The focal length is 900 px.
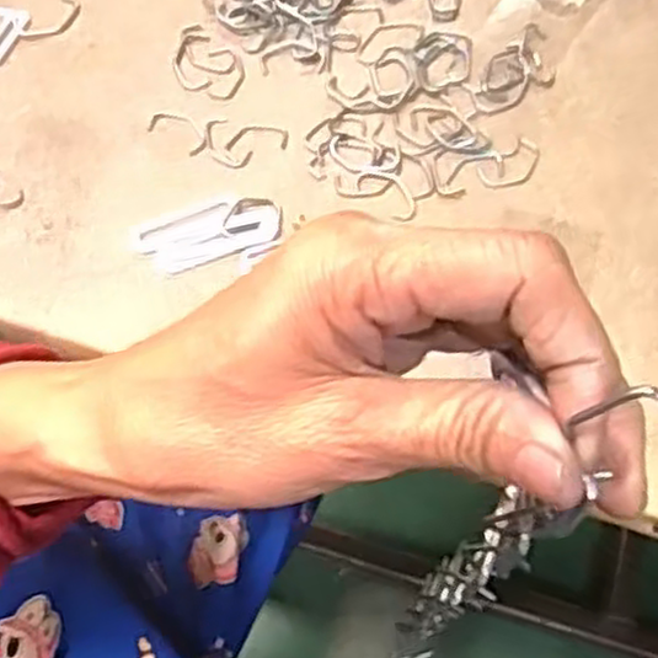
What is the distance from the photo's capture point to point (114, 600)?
0.48 m

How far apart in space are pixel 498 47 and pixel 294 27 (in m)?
0.11

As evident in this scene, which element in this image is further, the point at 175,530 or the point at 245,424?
the point at 175,530

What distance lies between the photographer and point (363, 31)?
0.46m

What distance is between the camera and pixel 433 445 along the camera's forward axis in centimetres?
18.5

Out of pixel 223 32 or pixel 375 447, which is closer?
pixel 375 447

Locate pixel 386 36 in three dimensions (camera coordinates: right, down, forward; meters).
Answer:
(0.030, -0.152, 0.462)

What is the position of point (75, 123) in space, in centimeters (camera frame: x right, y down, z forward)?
(-12.9, -10.4, 45.3)

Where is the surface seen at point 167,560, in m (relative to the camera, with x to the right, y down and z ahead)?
(-0.099, 0.141, 0.556)

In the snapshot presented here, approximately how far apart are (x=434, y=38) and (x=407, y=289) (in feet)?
1.05

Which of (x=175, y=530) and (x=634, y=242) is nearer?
(x=634, y=242)

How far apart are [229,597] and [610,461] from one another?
1.420 ft

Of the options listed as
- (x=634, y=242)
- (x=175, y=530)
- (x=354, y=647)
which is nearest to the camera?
(x=634, y=242)

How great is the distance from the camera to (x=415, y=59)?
45.7 cm

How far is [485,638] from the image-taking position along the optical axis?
114.5 cm

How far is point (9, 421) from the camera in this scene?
0.733ft

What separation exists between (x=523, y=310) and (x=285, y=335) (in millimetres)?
47

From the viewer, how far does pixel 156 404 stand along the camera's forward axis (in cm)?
19.6

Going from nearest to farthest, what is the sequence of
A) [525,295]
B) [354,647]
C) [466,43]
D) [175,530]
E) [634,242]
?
[525,295] < [634,242] < [466,43] < [175,530] < [354,647]

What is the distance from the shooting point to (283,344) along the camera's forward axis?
182 mm

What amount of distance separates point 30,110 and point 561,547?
2.631ft

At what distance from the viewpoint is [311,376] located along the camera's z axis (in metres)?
0.19

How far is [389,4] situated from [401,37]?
0.02m
